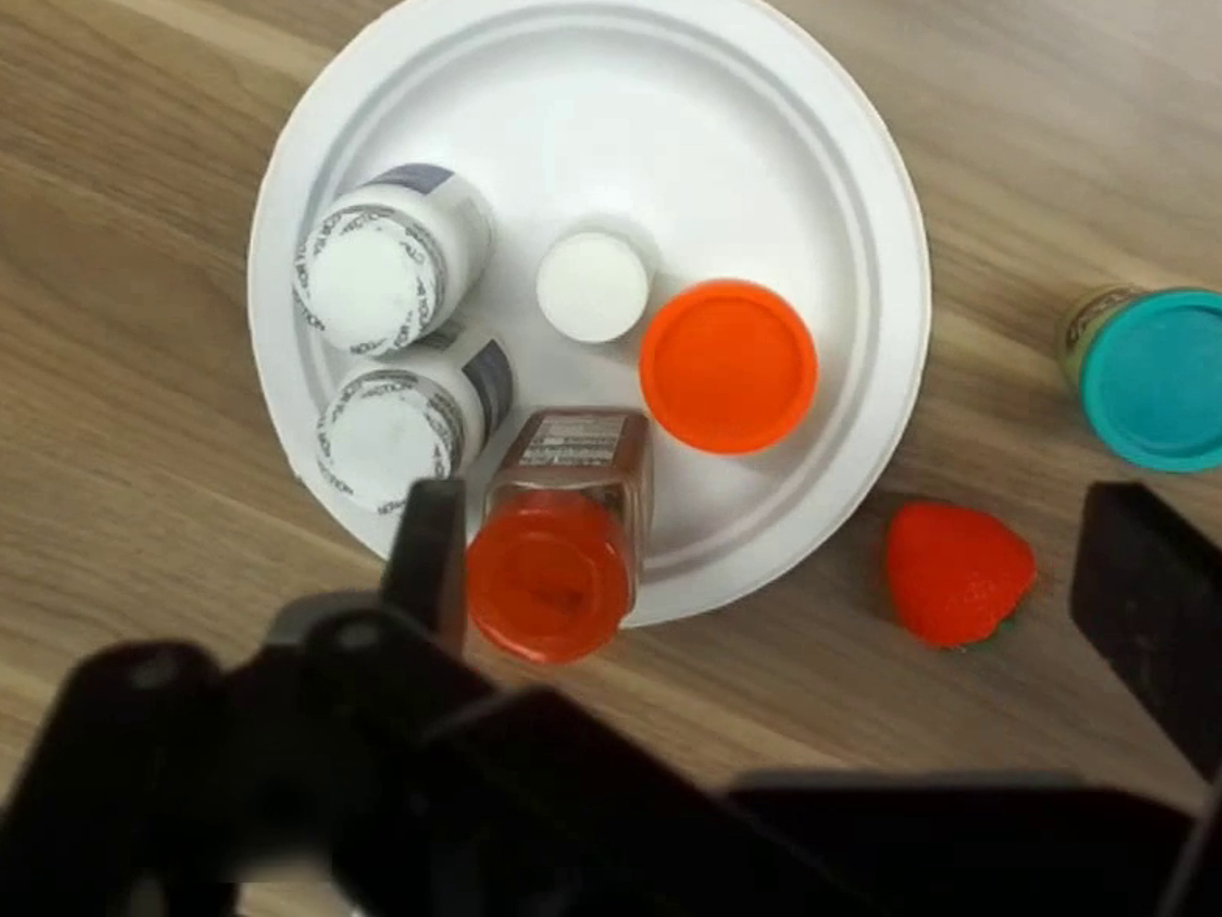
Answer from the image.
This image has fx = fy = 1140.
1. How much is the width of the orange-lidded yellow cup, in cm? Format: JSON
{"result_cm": 5.0}
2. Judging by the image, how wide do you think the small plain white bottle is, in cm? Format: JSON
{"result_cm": 3.3}
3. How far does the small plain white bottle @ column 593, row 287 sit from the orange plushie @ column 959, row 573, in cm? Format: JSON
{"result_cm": 14.2}
